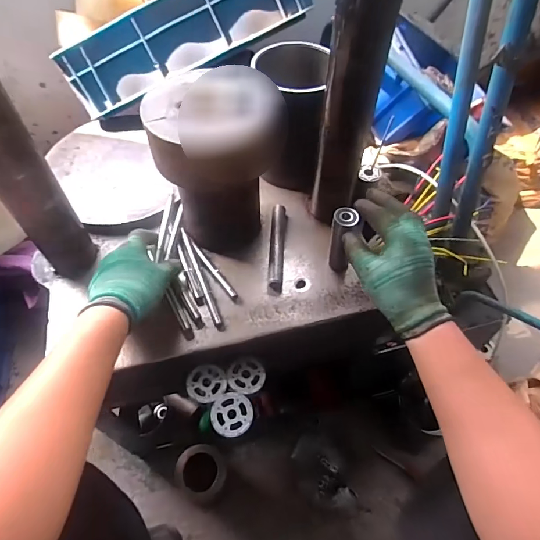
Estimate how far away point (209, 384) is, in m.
0.53
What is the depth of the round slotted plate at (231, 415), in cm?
51.3
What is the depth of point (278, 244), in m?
0.60
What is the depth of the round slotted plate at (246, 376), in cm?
54.6
